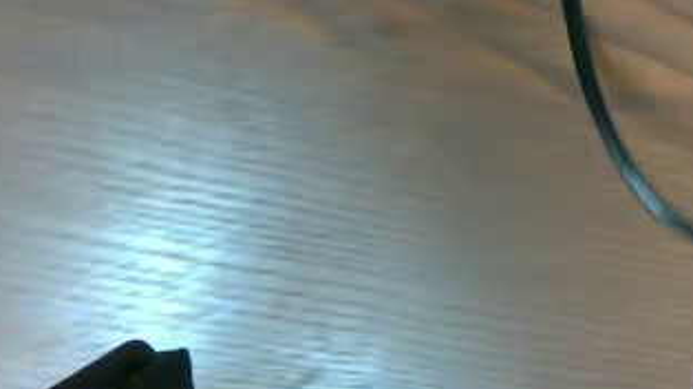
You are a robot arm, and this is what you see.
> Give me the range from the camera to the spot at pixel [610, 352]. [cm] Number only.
25.0
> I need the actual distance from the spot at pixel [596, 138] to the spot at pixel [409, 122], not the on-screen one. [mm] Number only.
62
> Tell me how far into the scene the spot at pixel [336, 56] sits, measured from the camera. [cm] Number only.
20.9
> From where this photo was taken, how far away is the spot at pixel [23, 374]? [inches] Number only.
9.2
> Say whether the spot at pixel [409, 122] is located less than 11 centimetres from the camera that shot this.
no
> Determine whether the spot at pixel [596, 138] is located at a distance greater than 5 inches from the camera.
yes
